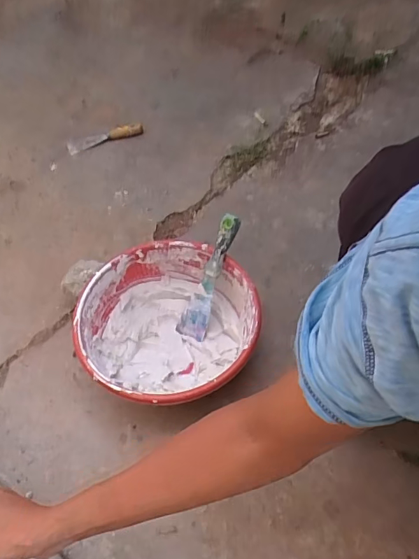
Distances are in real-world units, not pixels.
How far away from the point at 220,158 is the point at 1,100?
52.9 cm

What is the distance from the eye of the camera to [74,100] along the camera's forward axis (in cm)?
110.9

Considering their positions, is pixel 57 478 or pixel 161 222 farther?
pixel 161 222

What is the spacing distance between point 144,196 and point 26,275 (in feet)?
0.89

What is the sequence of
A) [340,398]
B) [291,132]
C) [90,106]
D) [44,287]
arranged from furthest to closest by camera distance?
[90,106] → [291,132] → [44,287] → [340,398]

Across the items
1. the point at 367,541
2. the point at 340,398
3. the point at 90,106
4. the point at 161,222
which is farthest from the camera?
the point at 90,106

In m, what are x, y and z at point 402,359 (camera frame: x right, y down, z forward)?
(0.106, 0.044, 0.243)

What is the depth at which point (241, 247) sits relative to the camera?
794 millimetres

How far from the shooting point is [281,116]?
103.5 centimetres

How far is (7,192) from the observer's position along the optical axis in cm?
93.8

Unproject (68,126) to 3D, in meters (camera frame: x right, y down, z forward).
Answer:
(-0.334, -0.363, 1.045)

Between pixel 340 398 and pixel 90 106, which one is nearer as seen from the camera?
pixel 340 398

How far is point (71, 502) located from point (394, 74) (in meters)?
1.18

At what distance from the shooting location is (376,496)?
22.21 inches

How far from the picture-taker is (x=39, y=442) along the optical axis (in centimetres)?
62.0

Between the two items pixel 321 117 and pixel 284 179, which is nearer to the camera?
pixel 284 179

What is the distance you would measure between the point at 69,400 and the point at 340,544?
0.41 metres

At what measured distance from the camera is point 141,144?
37.69 inches

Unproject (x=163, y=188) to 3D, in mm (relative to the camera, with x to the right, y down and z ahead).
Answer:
(-92, -184, 889)

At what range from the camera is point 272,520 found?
55.3cm

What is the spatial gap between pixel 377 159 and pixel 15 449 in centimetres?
58.3

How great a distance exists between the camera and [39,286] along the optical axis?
2.565ft

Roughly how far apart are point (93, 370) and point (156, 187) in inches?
17.18
